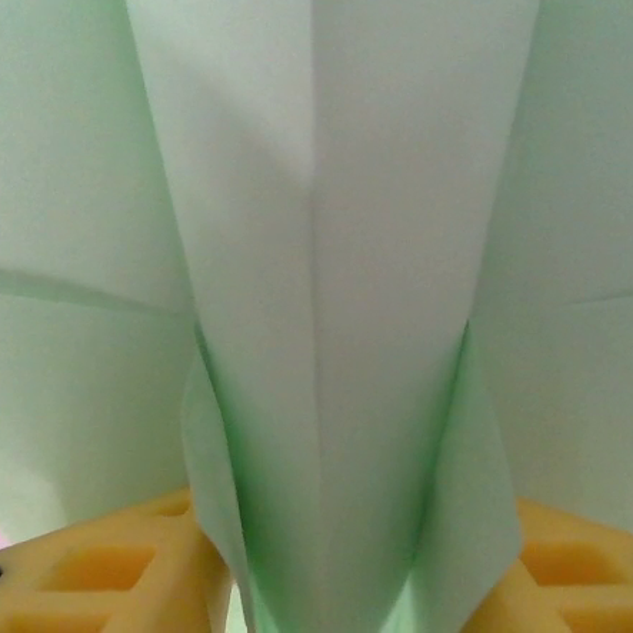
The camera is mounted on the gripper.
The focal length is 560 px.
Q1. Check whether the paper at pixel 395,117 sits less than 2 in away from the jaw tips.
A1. no

